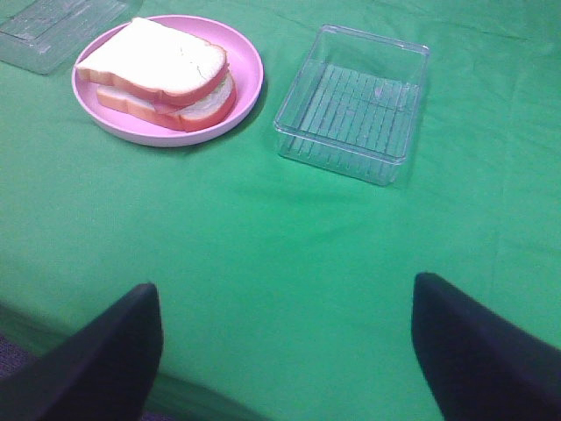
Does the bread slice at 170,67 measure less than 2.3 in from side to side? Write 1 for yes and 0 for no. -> 0
